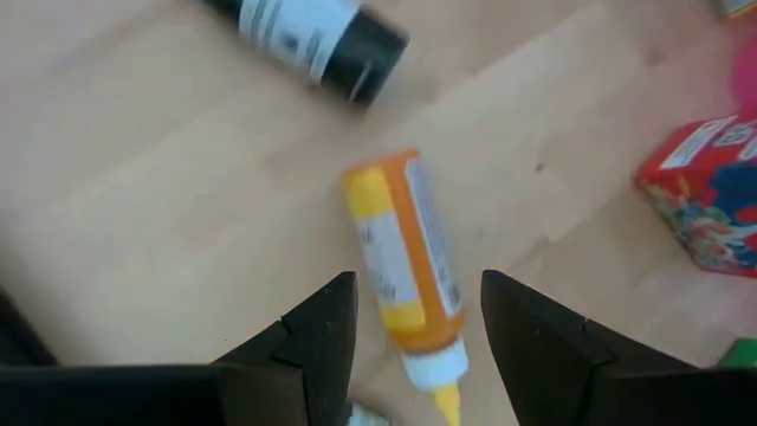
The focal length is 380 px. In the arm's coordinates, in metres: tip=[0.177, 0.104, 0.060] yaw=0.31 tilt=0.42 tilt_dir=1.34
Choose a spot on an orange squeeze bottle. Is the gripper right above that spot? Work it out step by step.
Orange squeeze bottle: pixel (406, 266)
Going straight down, the gripper lands at: (390, 270)
Error right in the image ≈ 0.006 m
Error up in the image ≈ 0.001 m
Image right, in the arm's axes = (cos(yaw), sin(yaw)) = (cos(0.31), sin(0.31)) = (0.952, 0.305)
Image up, in the arm's axes = (-sin(yaw), cos(yaw)) = (-0.305, 0.952)
Move = error right · image right + error up · image up = 0.006 · (0.952, 0.305) + 0.001 · (-0.305, 0.952) = (0.005, 0.003) m
New position = tip + move = (0.177, 0.104) + (0.005, 0.003) = (0.182, 0.107) m
Distance to move = √(0.005² + 0.003²) = 0.006 m
Lined up (within 0.02 m)? 0.006 < 0.02, so yes
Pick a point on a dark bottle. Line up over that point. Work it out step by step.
Dark bottle: pixel (310, 33)
Going straight down, the gripper lands at: (390, 270)
Error right in the image ≈ -0.029 m
Error up in the image ≈ 0.084 m
Image right, in the arm's axes = (cos(yaw), sin(yaw)) = (cos(0.31), sin(0.31)) = (0.952, 0.305)
Image up, in the arm's axes = (-sin(yaw), cos(yaw)) = (-0.305, 0.952)
Move = error right · image right + error up · image up = -0.029 · (0.952, 0.305) + 0.084 · (-0.305, 0.952) = (-0.053, 0.071) m
New position = tip + move = (0.177, 0.104) + (-0.053, 0.071) = (0.124, 0.175) m
Distance to move = √((-0.053)² + 0.071²) = 0.089 m
Lined up before the move (within 0.02 m)? 0.089 ≥ 0.02, so no
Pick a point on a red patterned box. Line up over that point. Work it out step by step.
Red patterned box: pixel (707, 193)
Going straight down, the gripper lands at: (390, 270)
Error right in the image ≈ 0.141 m
Error up in the image ≈ 0.029 m
Image right, in the arm's axes = (cos(yaw), sin(yaw)) = (cos(0.31), sin(0.31)) = (0.952, 0.305)
Image up, in the arm's axes = (-sin(yaw), cos(yaw)) = (-0.305, 0.952)
Move = error right · image right + error up · image up = 0.141 · (0.952, 0.305) + 0.029 · (-0.305, 0.952) = (0.125, 0.071) m
New position = tip + move = (0.177, 0.104) + (0.125, 0.071) = (0.302, 0.175) m
Distance to move = √(0.125² + 0.071²) = 0.144 m
Lined up before the move (within 0.02 m)? 0.144 ≥ 0.02, so no
